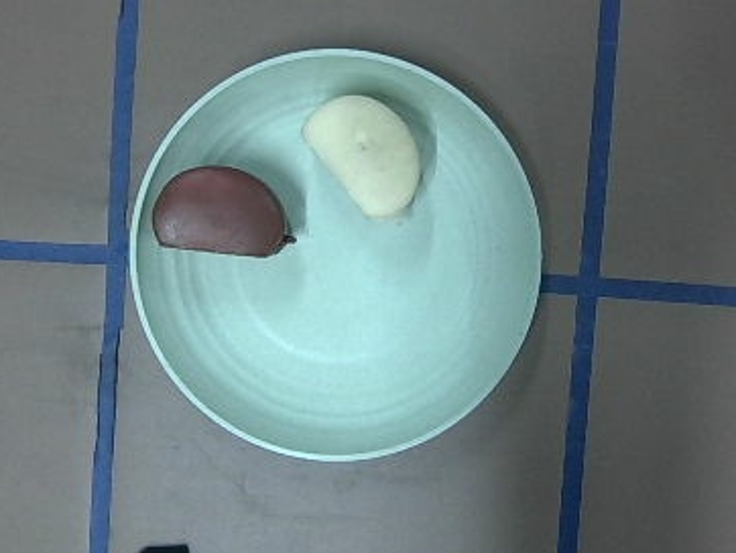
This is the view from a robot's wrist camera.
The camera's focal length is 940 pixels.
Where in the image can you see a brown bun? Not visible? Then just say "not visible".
(222,212)

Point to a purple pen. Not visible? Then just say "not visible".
not visible

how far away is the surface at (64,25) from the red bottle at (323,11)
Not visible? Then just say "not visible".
not visible

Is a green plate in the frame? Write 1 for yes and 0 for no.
1

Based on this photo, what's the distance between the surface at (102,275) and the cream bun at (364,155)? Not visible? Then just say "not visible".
0.16 m.

